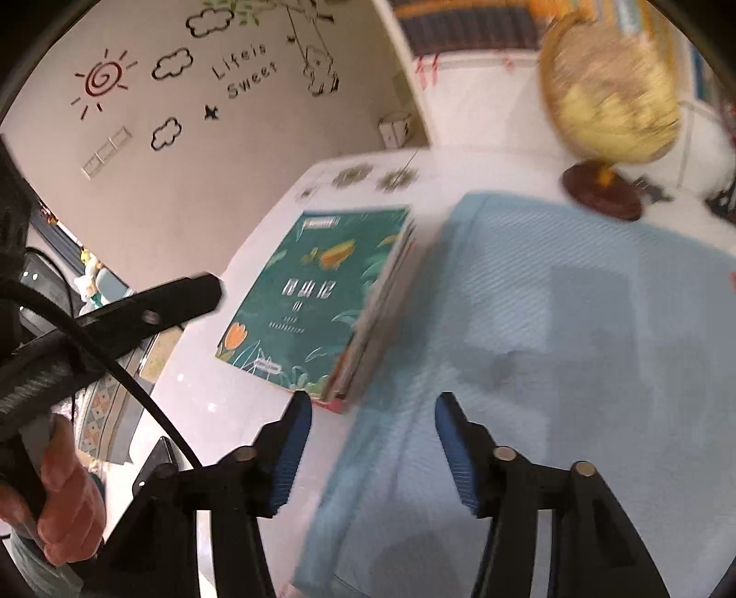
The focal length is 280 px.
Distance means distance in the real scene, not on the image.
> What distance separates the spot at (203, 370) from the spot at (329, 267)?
About 9.9in
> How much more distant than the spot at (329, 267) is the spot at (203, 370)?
About 3.0in
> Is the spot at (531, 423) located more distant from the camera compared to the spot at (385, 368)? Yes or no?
No
